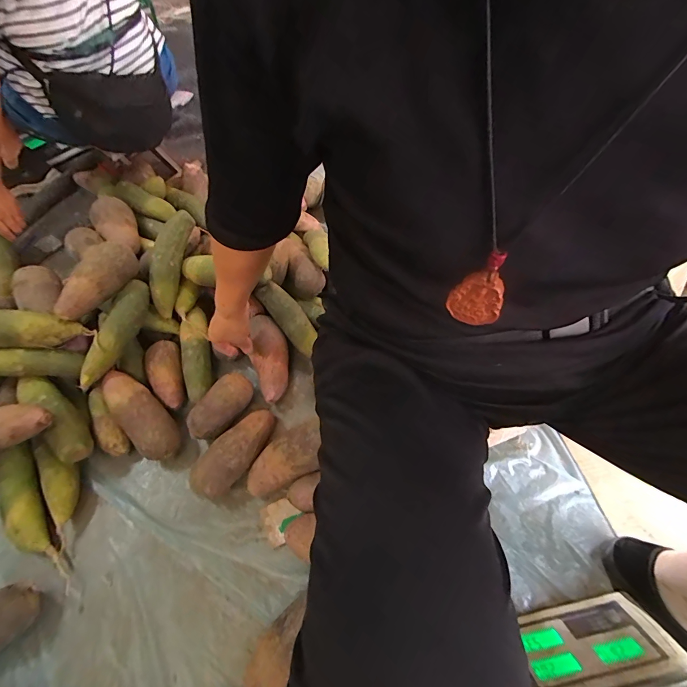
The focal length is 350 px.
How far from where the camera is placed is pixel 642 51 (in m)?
0.128

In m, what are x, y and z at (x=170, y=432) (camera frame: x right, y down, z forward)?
(-0.301, 0.154, 0.612)

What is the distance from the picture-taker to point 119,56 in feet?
2.482

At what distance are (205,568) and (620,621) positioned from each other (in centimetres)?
59.8

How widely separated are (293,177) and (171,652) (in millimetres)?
640

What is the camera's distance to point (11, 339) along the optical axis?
590 mm

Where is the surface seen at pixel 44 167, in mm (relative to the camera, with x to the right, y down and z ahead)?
(-898, -529, 1057)

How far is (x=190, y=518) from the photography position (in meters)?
0.585

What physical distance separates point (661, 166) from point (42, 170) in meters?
1.478

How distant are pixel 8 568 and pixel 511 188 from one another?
33.45 inches

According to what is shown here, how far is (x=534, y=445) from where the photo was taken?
63.7 centimetres

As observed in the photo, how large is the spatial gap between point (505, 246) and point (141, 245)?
31.13 inches

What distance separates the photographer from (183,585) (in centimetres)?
53.1

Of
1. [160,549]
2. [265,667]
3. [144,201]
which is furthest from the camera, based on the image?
[144,201]

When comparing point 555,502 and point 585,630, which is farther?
point 555,502

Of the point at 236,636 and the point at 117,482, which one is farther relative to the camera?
the point at 117,482

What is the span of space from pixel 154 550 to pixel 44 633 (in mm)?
162

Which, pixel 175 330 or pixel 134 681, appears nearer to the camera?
pixel 134 681

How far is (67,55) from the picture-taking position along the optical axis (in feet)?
2.252

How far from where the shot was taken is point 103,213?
0.737 meters

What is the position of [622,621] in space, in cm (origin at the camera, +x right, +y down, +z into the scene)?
(37.7, 37.5, 47.5)

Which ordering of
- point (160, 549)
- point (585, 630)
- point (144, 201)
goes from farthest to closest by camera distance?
point (144, 201) → point (160, 549) → point (585, 630)

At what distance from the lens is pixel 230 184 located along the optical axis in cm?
30.3
